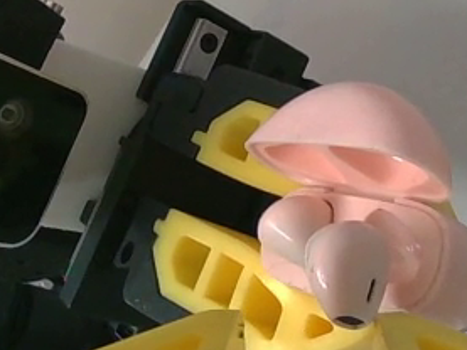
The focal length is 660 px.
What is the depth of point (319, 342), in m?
0.13
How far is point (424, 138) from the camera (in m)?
0.11
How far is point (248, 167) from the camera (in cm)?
15.6
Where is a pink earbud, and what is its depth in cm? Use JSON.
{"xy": [346, 254], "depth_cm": 10.2}
